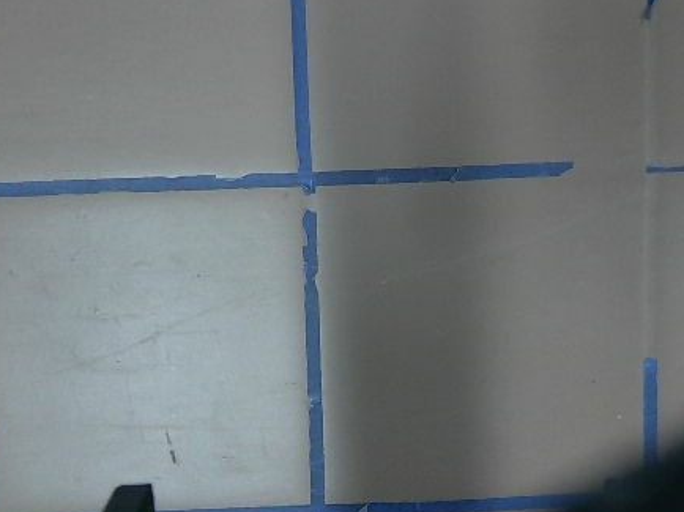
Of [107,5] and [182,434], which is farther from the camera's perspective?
[182,434]

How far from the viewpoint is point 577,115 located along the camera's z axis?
50.9cm

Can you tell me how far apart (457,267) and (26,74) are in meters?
0.326

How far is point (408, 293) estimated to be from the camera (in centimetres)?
51.7

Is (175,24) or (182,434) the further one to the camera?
(182,434)

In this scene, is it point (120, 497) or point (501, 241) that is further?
point (501, 241)

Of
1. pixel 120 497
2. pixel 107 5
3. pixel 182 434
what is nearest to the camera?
pixel 120 497

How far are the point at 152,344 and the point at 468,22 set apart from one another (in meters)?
0.314

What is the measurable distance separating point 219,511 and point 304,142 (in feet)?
0.890

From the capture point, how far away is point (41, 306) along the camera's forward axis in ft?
1.659

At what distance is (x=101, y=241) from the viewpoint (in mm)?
502

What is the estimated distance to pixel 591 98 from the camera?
0.508 meters

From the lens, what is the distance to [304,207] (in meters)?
0.507

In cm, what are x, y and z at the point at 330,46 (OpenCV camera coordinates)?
(-0.8, -14.4, 49.5)

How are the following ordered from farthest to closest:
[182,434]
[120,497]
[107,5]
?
[182,434] > [107,5] > [120,497]

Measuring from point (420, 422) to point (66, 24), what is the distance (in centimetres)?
37.1

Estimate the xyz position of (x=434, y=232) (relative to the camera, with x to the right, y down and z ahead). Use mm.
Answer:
(64, -17, 513)

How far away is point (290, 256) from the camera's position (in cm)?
51.0

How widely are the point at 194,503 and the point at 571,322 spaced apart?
0.981ft

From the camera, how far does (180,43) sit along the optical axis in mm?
489

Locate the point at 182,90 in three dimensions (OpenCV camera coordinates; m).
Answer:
(-0.110, -0.114, 0.493)

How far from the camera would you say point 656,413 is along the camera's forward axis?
53.7cm

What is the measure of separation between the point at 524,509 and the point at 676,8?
0.370 meters
